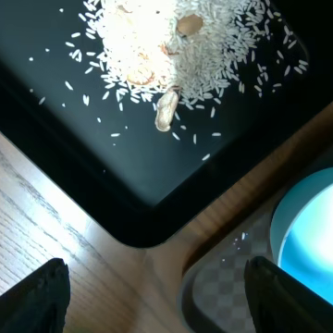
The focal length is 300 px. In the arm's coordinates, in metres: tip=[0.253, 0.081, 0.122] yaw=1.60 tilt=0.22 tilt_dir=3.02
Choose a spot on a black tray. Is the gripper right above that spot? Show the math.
Black tray: pixel (70, 153)
Spot straight below the gripper: (148, 169)
Offset right in the picture ≈ -0.056 m
Offset up in the picture ≈ 0.013 m
Picture right, in the arm's axes = (cos(yaw), sin(yaw)) = (cos(1.60), sin(1.60)) = (-0.029, 1.000)
Picture up, in the arm's axes = (-sin(yaw), cos(yaw)) = (-1.000, -0.029)
Move = offset right * picture right + offset up * picture up = -0.056 * (-0.029, 1.000) + 0.013 * (-1.000, -0.029) = (-0.011, -0.056) m
New position = tip + move = (0.253, 0.081) + (-0.011, -0.056) = (0.242, 0.025) m
Distance to move = sqrt((-0.011)^2 + (-0.056)^2) = 0.057 m
Lined up (within 0.02 m)? 0.057 >= 0.02, so no
